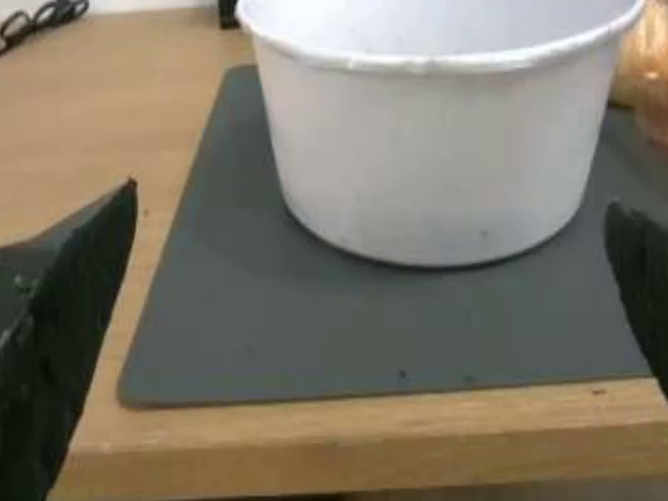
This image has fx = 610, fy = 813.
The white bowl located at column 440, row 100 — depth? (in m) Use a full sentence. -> The white bowl located at column 440, row 100 has a depth from the camera of 0.267 m.
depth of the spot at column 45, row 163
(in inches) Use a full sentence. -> The distance between the lens and the spot at column 45, row 163 is 18.0 in.
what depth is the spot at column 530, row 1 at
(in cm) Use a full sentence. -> Along the camera's viewing axis, the spot at column 530, row 1 is 41.4 cm out.
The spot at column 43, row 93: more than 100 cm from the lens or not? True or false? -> False.
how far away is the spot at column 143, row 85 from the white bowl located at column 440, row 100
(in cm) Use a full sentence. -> The 3D distance between the white bowl located at column 440, row 100 and the spot at column 143, row 85 comes to 40.3 cm.
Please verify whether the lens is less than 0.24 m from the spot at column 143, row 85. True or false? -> False.
